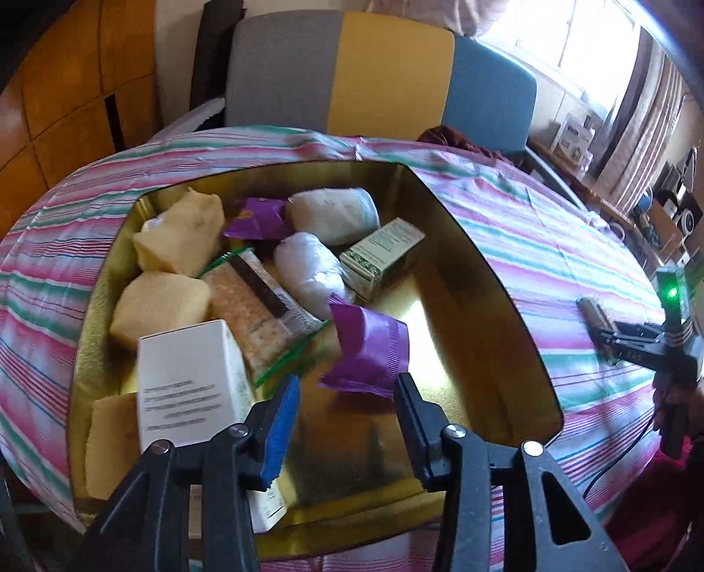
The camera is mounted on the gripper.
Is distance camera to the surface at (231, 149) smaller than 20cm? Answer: no
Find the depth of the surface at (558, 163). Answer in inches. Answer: The camera is 29.2in from the surface at (558, 163).
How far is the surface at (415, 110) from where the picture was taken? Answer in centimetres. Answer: Roughly 71.0cm from the viewpoint.
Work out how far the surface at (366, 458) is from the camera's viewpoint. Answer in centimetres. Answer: It's roughly 14.4cm from the lens.
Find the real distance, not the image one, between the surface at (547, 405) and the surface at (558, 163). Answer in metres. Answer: Somewhere around 1.184m.
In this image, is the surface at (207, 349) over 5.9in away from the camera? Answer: no
